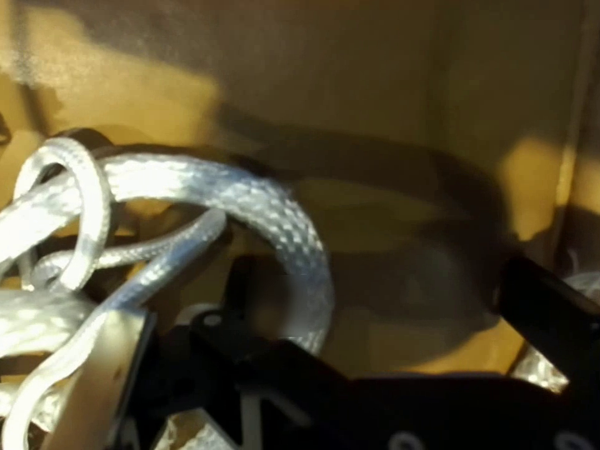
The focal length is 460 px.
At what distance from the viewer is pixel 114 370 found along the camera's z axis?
94mm

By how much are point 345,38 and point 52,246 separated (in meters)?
0.114

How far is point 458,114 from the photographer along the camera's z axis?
14.1 centimetres

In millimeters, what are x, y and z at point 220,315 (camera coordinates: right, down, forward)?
(-20, 23, 115)

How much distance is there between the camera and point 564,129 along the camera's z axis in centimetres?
14.4

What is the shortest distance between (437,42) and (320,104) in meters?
0.038

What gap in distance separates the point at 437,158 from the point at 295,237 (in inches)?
2.03

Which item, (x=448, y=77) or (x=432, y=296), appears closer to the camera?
(x=448, y=77)

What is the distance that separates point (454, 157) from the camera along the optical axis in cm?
14.6

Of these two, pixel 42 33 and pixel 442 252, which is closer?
pixel 42 33

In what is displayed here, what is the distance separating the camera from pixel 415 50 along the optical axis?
5.23 inches

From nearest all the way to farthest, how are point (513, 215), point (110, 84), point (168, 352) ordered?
point (168, 352), point (110, 84), point (513, 215)

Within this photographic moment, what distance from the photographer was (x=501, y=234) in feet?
0.514

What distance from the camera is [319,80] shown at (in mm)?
134

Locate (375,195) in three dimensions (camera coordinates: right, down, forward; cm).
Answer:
(2.5, -1.0, 14.9)

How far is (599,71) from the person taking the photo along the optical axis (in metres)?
0.134

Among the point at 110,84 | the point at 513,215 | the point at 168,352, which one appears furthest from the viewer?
the point at 513,215

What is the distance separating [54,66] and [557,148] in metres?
0.154

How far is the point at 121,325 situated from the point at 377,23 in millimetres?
106

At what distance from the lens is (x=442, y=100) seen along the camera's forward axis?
0.139m

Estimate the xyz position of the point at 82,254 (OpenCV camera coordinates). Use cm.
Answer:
(-6.5, 0.9, 13.7)

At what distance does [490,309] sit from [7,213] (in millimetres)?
163
